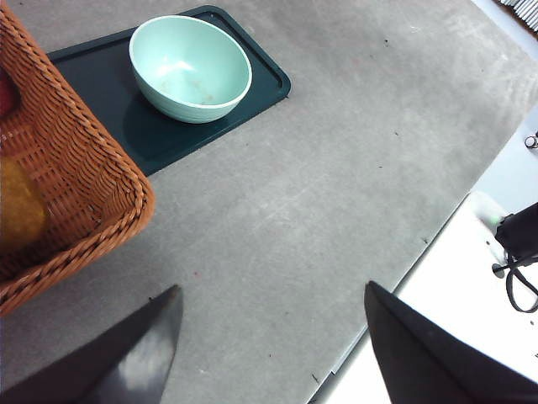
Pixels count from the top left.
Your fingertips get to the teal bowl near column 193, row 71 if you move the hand 10 centimetres to the left, 6 centimetres up and 37 centimetres forward.
